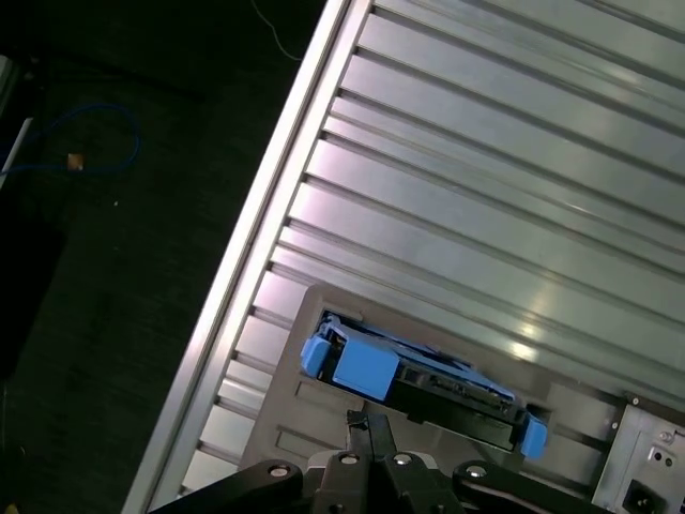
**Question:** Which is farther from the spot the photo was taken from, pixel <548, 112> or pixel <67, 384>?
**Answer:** pixel <67, 384>

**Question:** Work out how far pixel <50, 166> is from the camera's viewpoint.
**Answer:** about 116.0 centimeters

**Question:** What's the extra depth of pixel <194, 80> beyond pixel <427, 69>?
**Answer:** about 81.7 centimeters

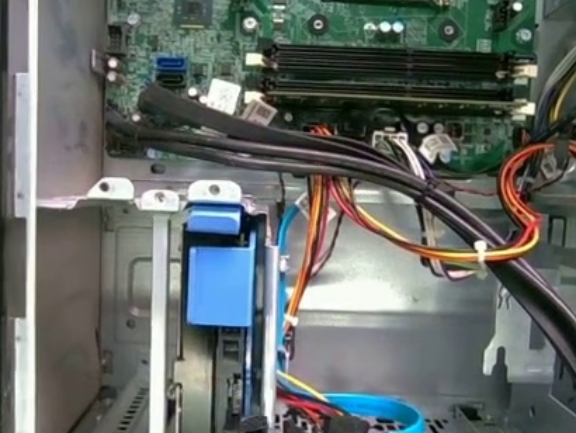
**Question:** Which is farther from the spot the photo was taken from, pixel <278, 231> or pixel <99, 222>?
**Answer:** pixel <99, 222>

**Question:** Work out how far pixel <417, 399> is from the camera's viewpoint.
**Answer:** about 34.9 centimeters

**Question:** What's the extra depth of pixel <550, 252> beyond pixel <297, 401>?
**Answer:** about 6.4 centimeters

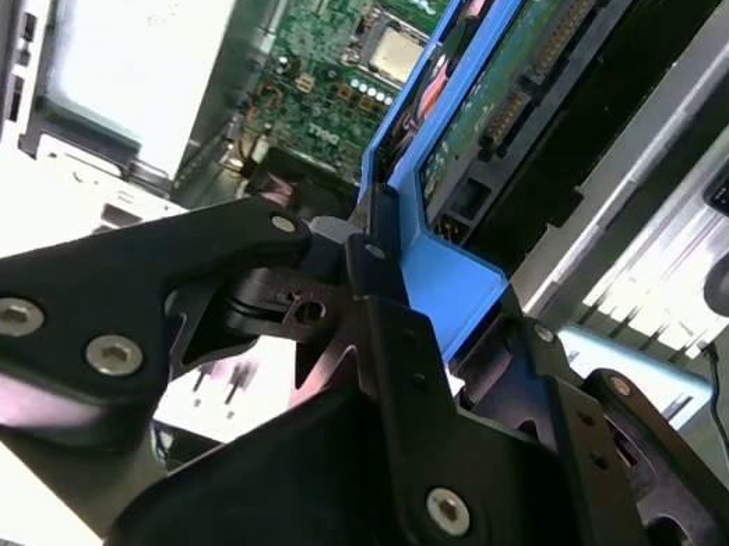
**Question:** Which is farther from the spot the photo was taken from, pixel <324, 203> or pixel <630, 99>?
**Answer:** pixel <324, 203>

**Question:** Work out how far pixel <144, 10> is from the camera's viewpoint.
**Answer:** about 28.5 centimeters

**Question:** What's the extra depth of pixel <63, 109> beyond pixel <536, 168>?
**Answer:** about 18.6 centimeters

